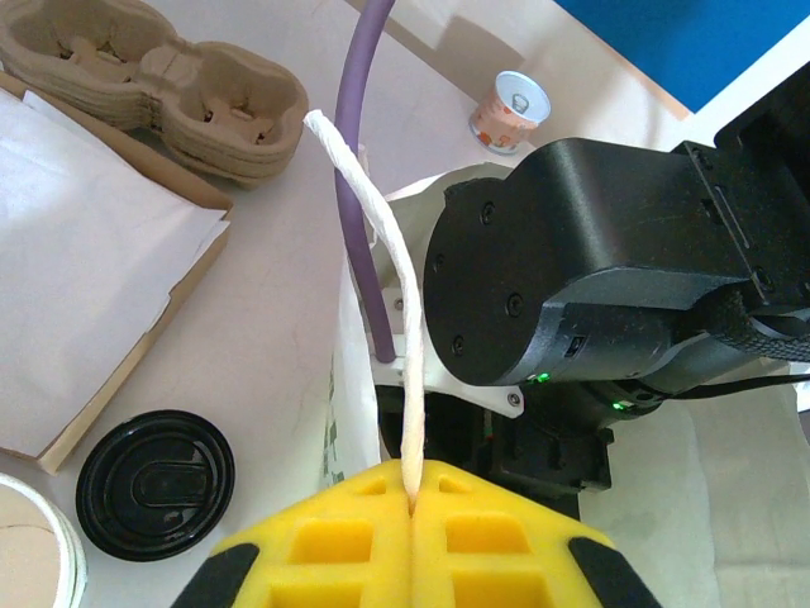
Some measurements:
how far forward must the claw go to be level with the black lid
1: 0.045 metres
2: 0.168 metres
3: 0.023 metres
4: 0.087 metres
2

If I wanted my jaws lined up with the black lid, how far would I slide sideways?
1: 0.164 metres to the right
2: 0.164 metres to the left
2

